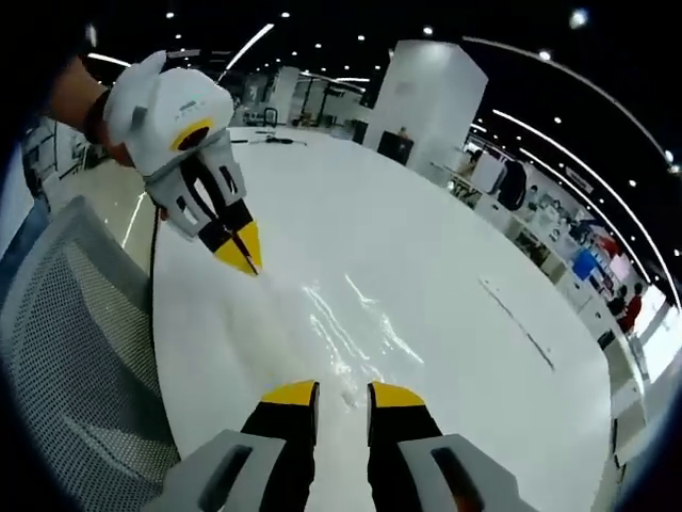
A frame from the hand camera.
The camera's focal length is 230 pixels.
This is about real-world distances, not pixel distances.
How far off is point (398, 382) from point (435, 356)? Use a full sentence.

From point (435, 356) to point (398, 382) it is 72 mm.

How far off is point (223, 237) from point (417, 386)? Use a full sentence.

From point (417, 386) to point (223, 237) it is 259 mm.

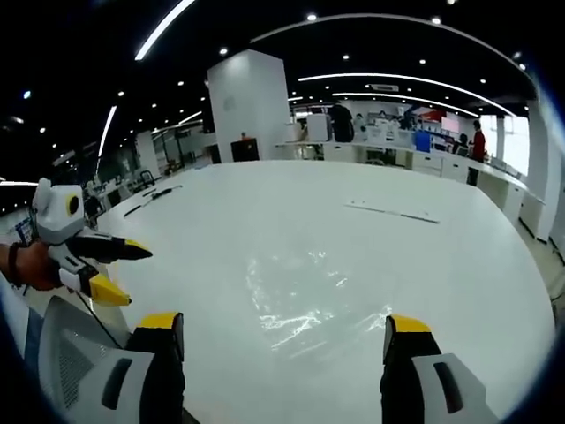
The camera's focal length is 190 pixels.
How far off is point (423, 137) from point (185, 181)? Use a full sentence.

From point (185, 181) to point (423, 137) it is 2701 mm.

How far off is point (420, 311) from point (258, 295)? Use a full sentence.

From point (258, 295) to point (420, 311) it is 254 mm.

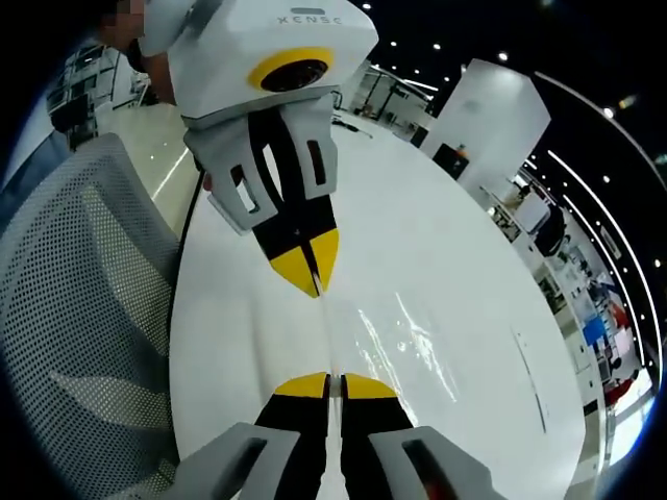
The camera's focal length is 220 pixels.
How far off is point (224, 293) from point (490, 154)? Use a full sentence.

From point (490, 154) to point (224, 293) it is 2745 mm.

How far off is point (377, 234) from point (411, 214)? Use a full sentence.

From point (411, 214) to point (377, 234) it is 172 mm.

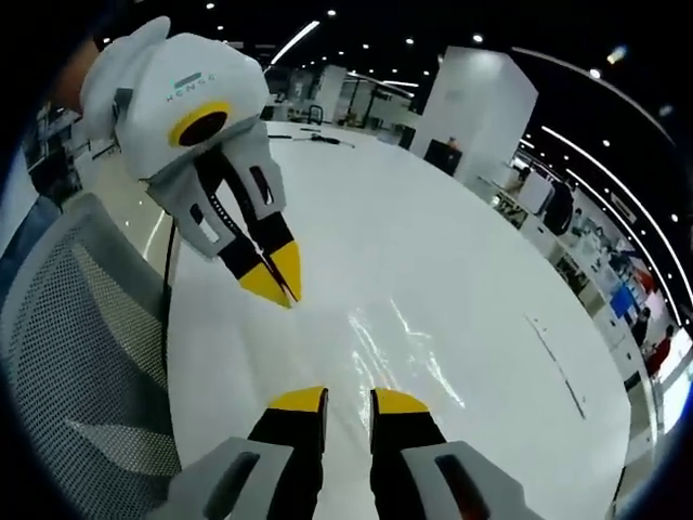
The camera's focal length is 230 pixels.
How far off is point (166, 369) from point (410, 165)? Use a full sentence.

From point (410, 165) to point (166, 369) it is 1177 mm.

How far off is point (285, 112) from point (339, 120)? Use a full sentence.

From point (339, 120) to point (285, 112) it is 1502 mm.

